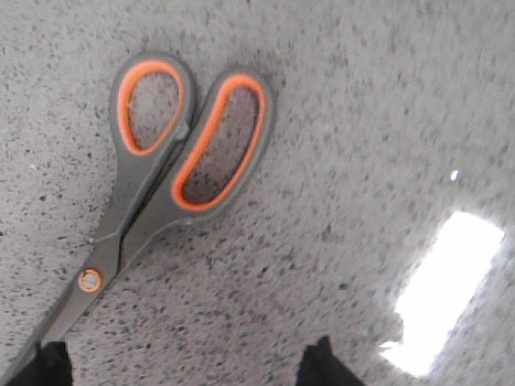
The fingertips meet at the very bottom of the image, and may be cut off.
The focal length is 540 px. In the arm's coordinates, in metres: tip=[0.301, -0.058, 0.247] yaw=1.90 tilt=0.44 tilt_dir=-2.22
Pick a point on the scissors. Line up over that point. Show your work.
Scissors: pixel (149, 203)
Where the gripper would land: (251, 304)
Error right in the picture: about -0.047 m
Error up in the picture: about 0.045 m
Picture right, in the arm's axes = (cos(yaw), sin(yaw)) = (cos(1.90), sin(1.90)) = (-0.323, 0.946)
Picture up, in the arm's axes = (-sin(yaw), cos(yaw)) = (-0.946, -0.323)
Move = error right * picture right + error up * picture up = -0.047 * (-0.323, 0.946) + 0.045 * (-0.946, -0.323) = (-0.027, -0.059) m
New position = tip + move = (0.301, -0.058) + (-0.027, -0.059) = (0.274, -0.117) m
Distance to move = sqrt((-0.027)^2 + (-0.059)^2) = 0.065 m
Lined up already (within 0.02 m)? 0.065 >= 0.02, so no
